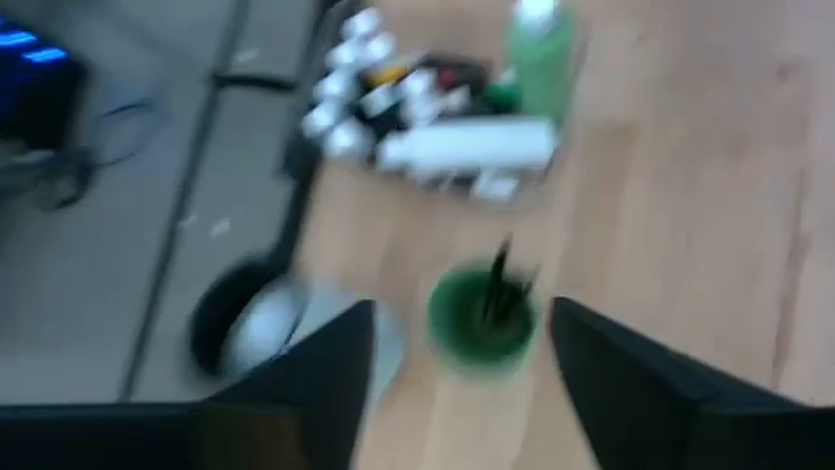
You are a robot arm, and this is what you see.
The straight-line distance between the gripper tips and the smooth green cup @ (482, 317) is 23.6cm.
